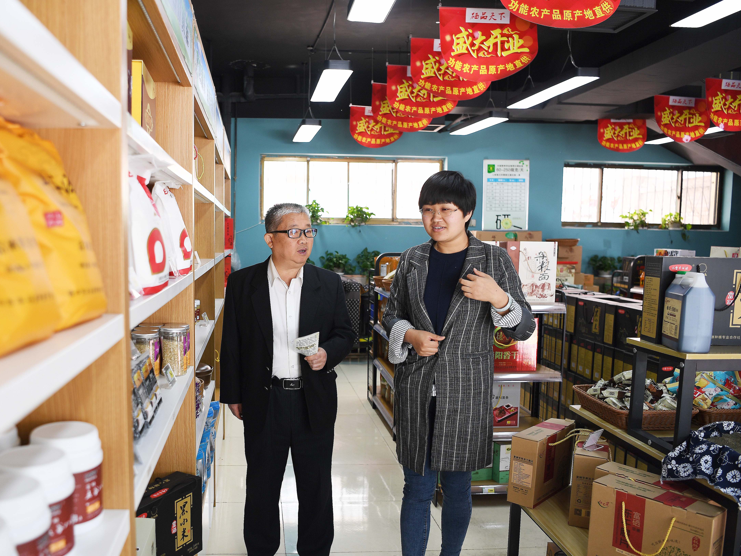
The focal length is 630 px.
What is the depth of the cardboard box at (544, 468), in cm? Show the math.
Edges: (540, 422), (540, 503)
True span ~ 32.8 cm
Span in the image = 503 - 422 = 81 px
Depth = focal length * true span / span in the image = 630 * 32.8 / 81 = 255.1 cm
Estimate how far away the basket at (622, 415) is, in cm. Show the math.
Edges: (575, 394), (675, 423)
True span ~ 41.8 cm
Span in the image = sqrt((675 - 575)**2 + (423 - 394)**2) = 104 px
Depth = focal length * true span / span in the image = 630 * 41.8 / 104 = 253.2 cm
